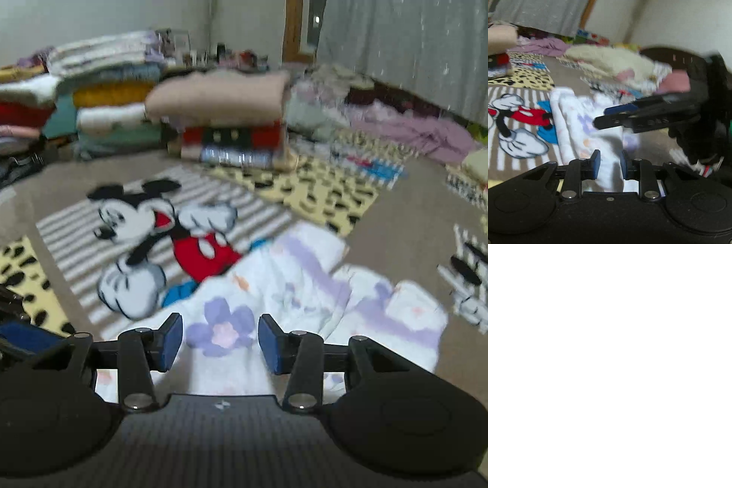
I want to know how far the spot at pixel (334, 360) is from the white floral garment at pixel (299, 286). Tell me briefly.
Around 137mm.
Does the white floral garment at pixel (299, 286) sit beyond the 500mm mark from the camera? Return a boolean.
False
The spot at pixel (402, 69) is how far from the camera? Answer in a sentence.
It's about 1161mm away.
How far is the spot at pixel (76, 77) from me, looking through this camera? Answer in a sentence.
It's 410mm away.
What is the depth value of the spot at pixel (334, 360)? Answer in a sentence.
That's 85mm.
Check which of the spot at pixel (214, 307) and the spot at pixel (407, 178) is farther from the camera. Tell me briefly.
The spot at pixel (407, 178), I'd say.
I want to know how far the spot at pixel (70, 302) is from the camera. Tell me briefly.
227mm.
